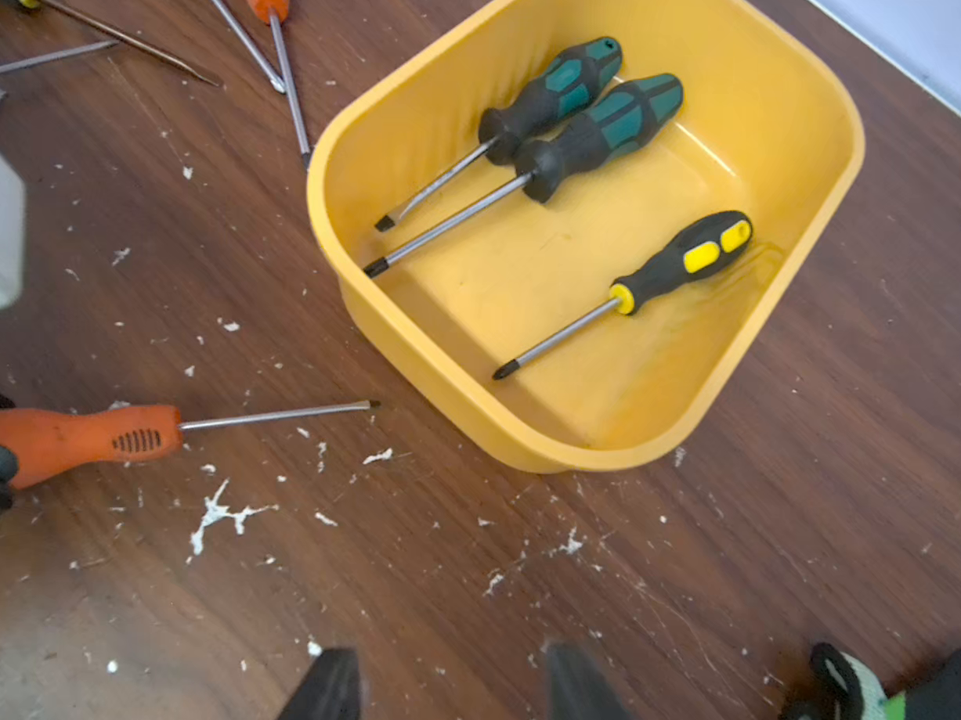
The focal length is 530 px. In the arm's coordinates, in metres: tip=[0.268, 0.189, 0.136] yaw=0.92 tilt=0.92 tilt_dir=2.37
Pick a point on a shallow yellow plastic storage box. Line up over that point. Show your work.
Shallow yellow plastic storage box: pixel (760, 149)
Where the gripper would land: (396, 664)
Offset right in the image: about 0.181 m
Offset up in the image: about 0.235 m
Image right, in the arm's axes = (cos(yaw), sin(yaw)) = (cos(0.92), sin(0.92)) = (0.606, 0.796)
Image up, in the arm's axes = (-sin(yaw), cos(yaw)) = (-0.796, 0.606)
Move = offset right * image right + offset up * image up = 0.181 * (0.606, 0.796) + 0.235 * (-0.796, 0.606) = (-0.077, 0.286) m
Target = tip + move = (0.268, 0.189) + (-0.077, 0.286) = (0.191, 0.475) m
Length of the move = sqrt((-0.077)^2 + 0.286^2) = 0.296 m
Lined up already (within 0.02 m)? 0.296 >= 0.02, so no
